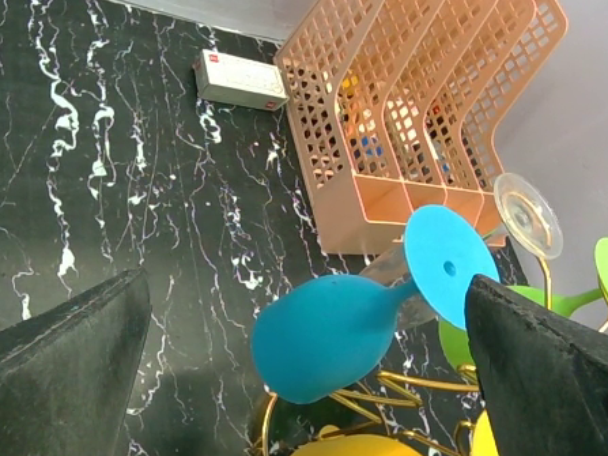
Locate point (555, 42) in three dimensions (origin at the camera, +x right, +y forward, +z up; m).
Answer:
(0.364, 0.754, 0.267)

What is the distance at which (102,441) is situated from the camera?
118 millimetres

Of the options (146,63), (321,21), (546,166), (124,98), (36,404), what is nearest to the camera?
(36,404)

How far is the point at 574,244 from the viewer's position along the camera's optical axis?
2.821 feet

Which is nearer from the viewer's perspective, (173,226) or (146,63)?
(173,226)

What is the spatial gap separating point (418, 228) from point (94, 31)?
1.673 feet

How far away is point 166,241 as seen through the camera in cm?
55.3

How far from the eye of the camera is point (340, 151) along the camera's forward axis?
64.7 centimetres

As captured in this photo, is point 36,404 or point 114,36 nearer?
point 36,404

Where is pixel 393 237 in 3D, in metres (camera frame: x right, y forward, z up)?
(0.113, 0.671, -0.012)

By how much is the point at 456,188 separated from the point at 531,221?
0.360 meters

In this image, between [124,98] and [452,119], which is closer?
[124,98]

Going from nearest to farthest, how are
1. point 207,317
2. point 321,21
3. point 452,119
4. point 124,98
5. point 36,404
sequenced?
point 36,404 < point 207,317 < point 124,98 < point 321,21 < point 452,119

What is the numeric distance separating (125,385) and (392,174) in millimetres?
586

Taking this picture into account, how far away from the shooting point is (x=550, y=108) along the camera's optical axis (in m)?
0.904

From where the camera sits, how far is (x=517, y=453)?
0.110m

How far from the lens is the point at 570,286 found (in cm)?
86.2

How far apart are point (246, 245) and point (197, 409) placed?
0.188m

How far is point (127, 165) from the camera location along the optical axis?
56.7cm

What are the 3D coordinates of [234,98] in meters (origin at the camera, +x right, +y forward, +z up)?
(-0.089, 0.682, 0.166)

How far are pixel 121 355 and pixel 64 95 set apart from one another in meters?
0.513

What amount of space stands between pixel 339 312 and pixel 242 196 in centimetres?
32.4

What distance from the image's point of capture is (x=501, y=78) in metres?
0.834
